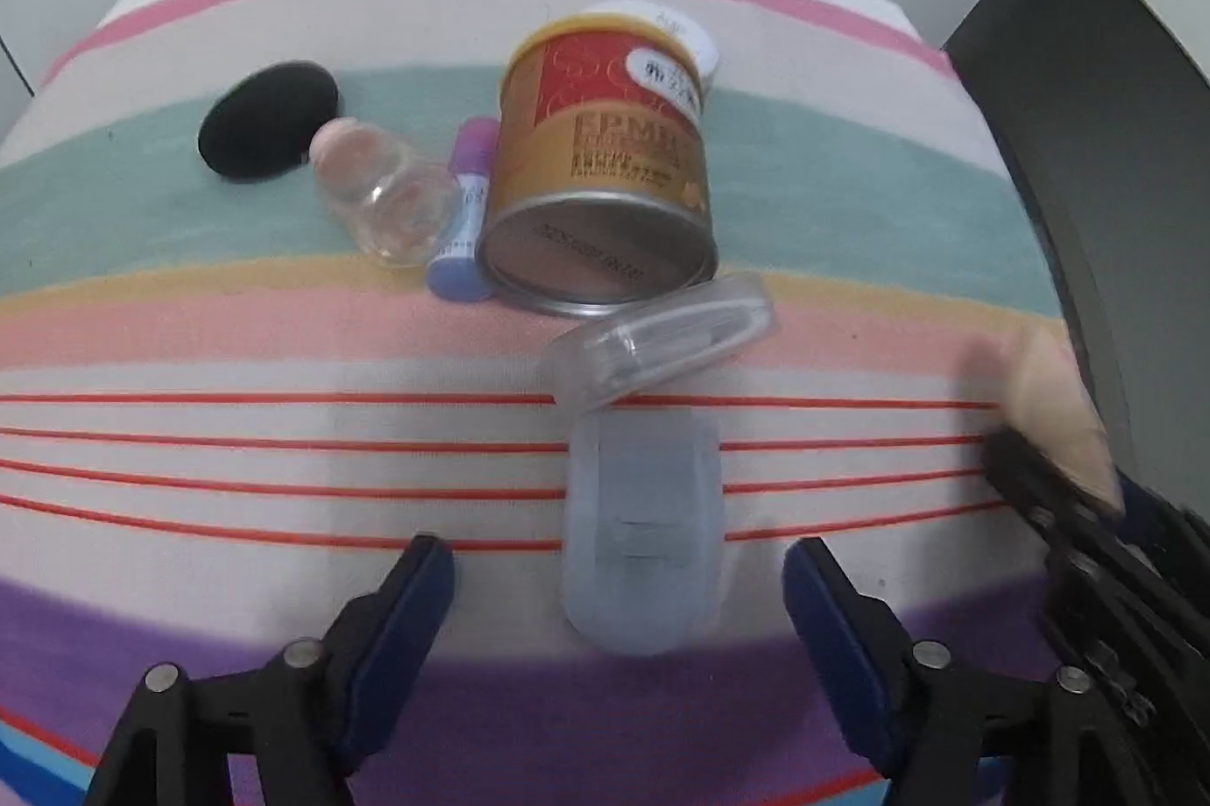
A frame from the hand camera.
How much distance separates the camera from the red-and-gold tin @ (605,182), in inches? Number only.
4.0
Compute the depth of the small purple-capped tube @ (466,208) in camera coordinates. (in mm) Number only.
130
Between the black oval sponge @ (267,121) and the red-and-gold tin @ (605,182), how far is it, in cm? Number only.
13.3
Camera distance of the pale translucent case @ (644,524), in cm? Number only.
12.7
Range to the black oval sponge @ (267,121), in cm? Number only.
13.8
